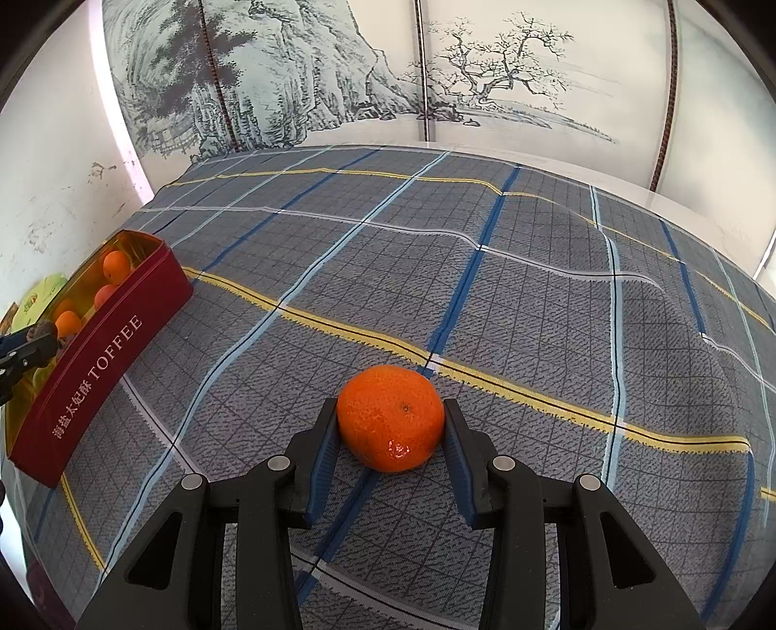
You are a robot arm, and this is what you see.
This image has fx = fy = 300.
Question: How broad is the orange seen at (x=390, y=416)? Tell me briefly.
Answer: 3.8 centimetres

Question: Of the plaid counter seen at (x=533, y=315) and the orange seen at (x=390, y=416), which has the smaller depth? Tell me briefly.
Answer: The orange sits closer.

